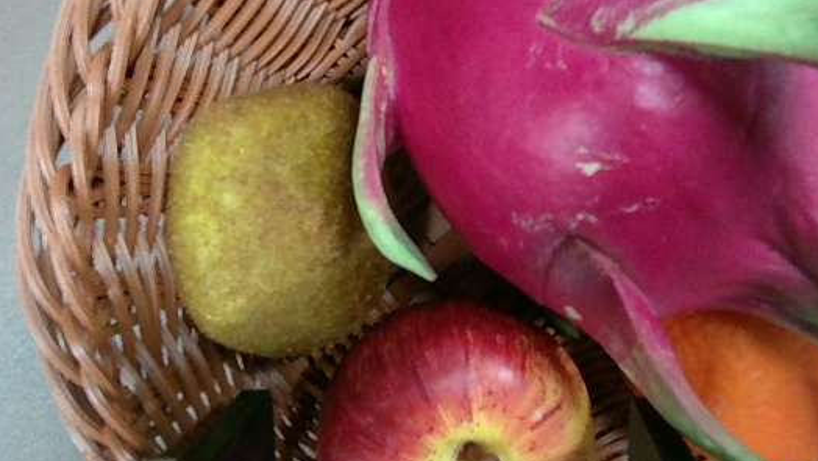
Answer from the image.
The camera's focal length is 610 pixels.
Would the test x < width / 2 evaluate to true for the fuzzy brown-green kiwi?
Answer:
yes
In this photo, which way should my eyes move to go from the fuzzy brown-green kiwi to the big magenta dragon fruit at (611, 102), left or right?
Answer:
right
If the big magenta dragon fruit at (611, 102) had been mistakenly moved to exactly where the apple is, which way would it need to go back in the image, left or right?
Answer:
right
